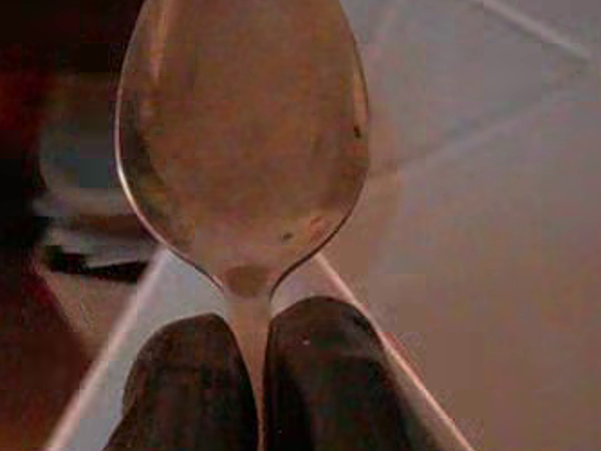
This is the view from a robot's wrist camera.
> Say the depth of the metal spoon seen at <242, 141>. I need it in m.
Looks like 0.123 meters.
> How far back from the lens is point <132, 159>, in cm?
I'd estimate 12.1 centimeters.
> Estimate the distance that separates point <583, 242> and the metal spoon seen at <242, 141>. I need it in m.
~0.093 meters
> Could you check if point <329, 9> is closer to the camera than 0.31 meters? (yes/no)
Yes
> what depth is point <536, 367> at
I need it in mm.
Roughly 147 millimeters.
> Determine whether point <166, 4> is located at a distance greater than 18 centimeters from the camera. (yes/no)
No
